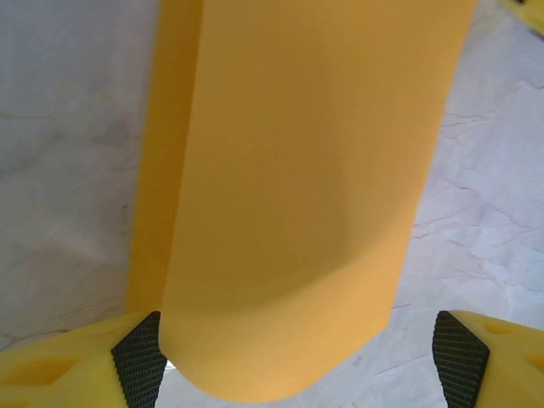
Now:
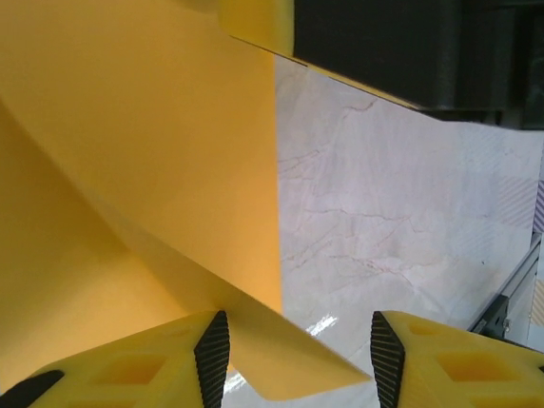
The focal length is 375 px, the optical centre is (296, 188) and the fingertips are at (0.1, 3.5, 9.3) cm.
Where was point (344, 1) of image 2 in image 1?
out of view
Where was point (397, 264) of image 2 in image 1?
[503, 277]
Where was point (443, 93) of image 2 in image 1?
out of view
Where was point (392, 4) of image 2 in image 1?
out of view
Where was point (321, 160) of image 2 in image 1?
[480, 128]
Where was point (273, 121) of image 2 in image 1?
[453, 63]
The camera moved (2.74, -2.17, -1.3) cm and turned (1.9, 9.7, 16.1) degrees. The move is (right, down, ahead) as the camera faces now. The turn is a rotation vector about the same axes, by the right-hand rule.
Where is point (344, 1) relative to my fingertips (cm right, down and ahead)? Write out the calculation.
In image 1: out of view, so can't triangulate
Estimated depth ≈ 7.6 cm
Right of the camera = (x − centre x) × depth ÷ focal length = (344 − 296) × 7.6 ÷ 375 = 1.0 cm
Down from the camera = (y − centre y) × depth ÷ focal length = (1 − 188) × 7.6 ÷ 375 = -3.8 cm
Offset = (right, down, depth) − fingertips = (1.0, -3.8, 7.6) − (0.1, 3.5, 9.3) = (0.9, -7.3, -1.7) cm
Between the fingers? no
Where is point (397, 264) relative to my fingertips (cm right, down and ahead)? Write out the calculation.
In image 1: (503, 277)
Lens distortion: small
With the camera's turn undone = (503, 277) rotated by (-1.9, -9.7, -16.1) degrees = (445, 234)
Parallax in x = 445 − 397 = 48 px
Pixels from centre = 445 − 296 = 149 px
Depth = (focal length × move right − pixels from centre × move ahead) ÷ parallax = (375 × 2.74 − 149 × (-1.3)) ÷ 48 = (1027.5 − (-193.7)) ÷ 48 = 1221.2 ÷ 48 = 25.4 cm
Right of the camera = (x − centre x) × depth ÷ focal length = (397 − 296) × 25.4 ÷ 375 = 6.8 cm
Down from the camera = (y − centre y) × depth ÷ focal length = (264 − 188) × 25.4 ÷ 375 = 5.1 cm
Offset = (right, down, depth) − fingertips = (6.8, 5.1, 25.4) − (0.1, 3.5, 9.3) = (6.7, 1.6, 16.1) cm
Between the fingers? no
